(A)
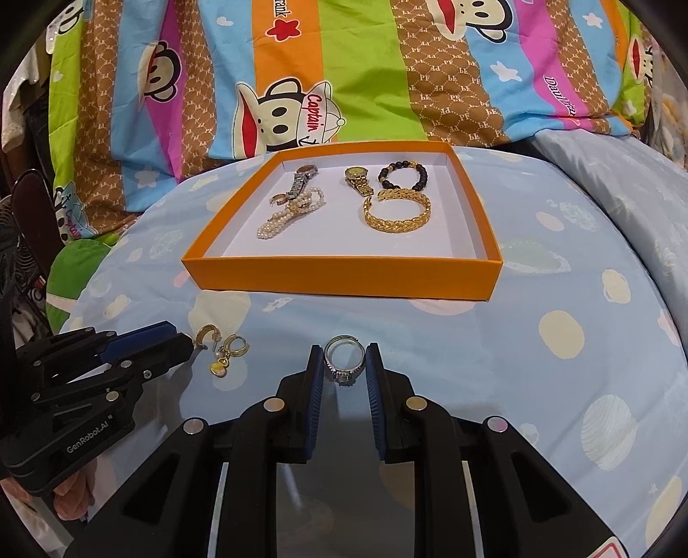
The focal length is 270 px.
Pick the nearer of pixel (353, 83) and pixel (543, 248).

pixel (543, 248)

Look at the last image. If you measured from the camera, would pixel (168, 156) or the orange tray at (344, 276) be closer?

the orange tray at (344, 276)

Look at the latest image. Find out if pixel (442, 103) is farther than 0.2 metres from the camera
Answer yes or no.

yes

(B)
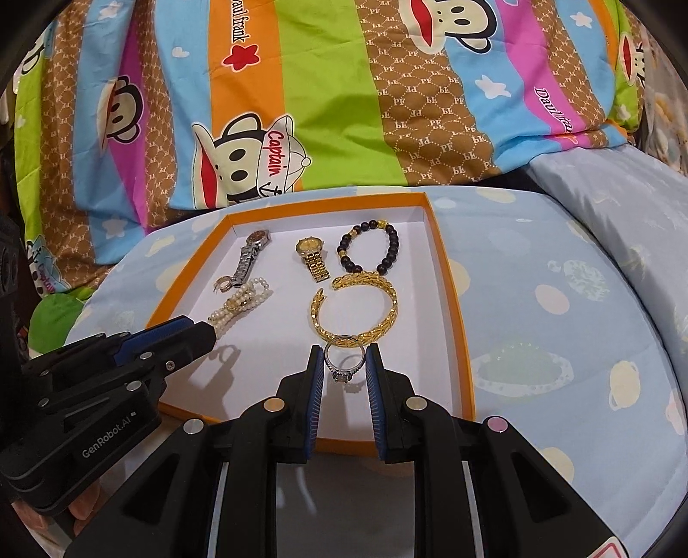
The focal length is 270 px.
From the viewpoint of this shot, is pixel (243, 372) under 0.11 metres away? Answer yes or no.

no

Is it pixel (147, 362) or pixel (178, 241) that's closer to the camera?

pixel (147, 362)

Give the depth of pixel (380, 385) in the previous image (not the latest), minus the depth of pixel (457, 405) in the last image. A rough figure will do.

-0.03 metres

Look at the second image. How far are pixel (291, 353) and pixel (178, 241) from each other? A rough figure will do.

0.26 metres

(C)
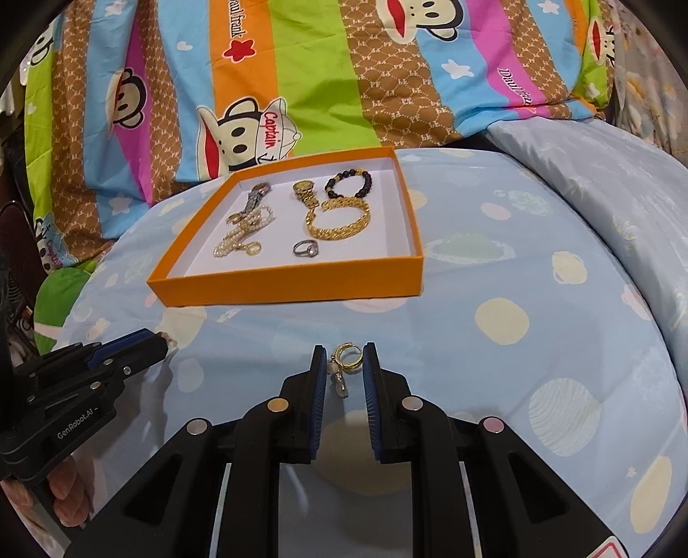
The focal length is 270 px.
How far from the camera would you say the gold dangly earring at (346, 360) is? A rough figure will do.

0.14 metres

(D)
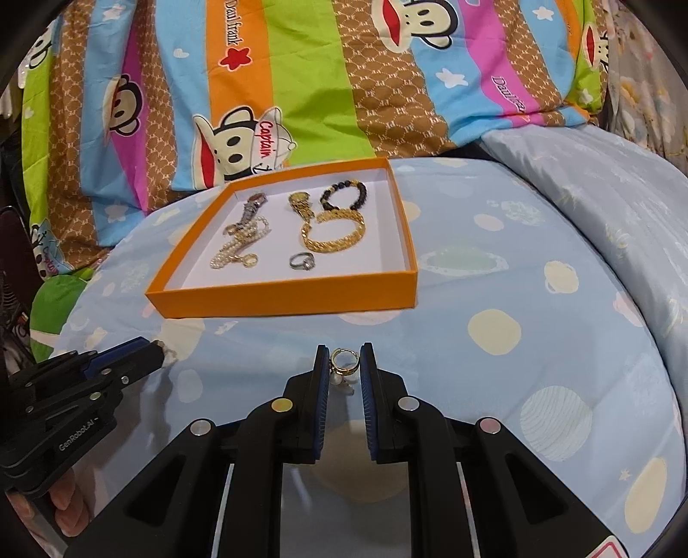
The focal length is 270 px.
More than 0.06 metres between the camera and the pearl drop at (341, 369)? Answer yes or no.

yes

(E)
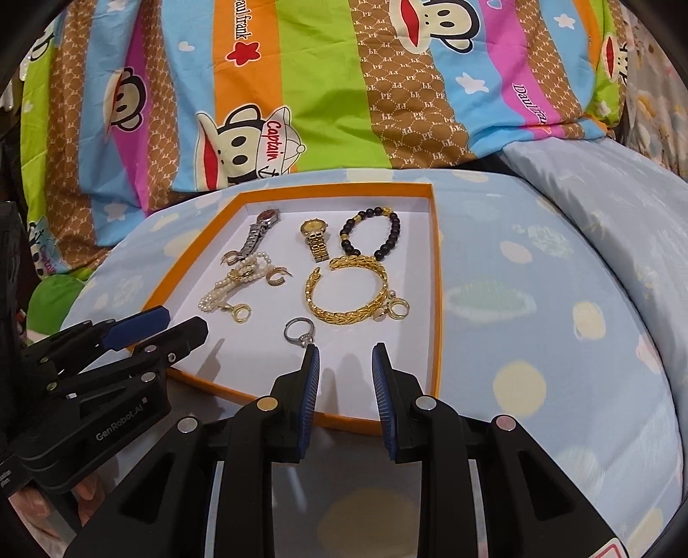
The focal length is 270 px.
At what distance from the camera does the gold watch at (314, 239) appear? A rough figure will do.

0.22 metres

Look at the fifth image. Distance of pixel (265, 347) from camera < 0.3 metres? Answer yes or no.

yes

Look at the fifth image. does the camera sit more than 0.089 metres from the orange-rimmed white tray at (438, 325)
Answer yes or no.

yes

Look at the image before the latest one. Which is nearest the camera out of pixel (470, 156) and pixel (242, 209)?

pixel (242, 209)

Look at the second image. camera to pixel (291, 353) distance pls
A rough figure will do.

0.16 metres

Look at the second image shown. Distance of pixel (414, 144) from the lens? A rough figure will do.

0.32 metres

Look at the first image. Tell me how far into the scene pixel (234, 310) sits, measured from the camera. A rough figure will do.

0.17 metres

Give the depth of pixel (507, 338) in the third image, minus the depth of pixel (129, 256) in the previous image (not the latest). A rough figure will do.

-0.16 metres

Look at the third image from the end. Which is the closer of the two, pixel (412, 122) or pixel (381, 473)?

pixel (381, 473)

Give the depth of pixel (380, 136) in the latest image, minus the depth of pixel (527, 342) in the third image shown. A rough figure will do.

0.26 metres

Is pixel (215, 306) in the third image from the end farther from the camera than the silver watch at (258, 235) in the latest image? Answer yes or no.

no

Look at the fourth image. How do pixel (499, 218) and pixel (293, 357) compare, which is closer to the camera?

pixel (293, 357)

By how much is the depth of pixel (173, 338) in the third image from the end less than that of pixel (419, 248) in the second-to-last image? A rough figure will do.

0.04 metres

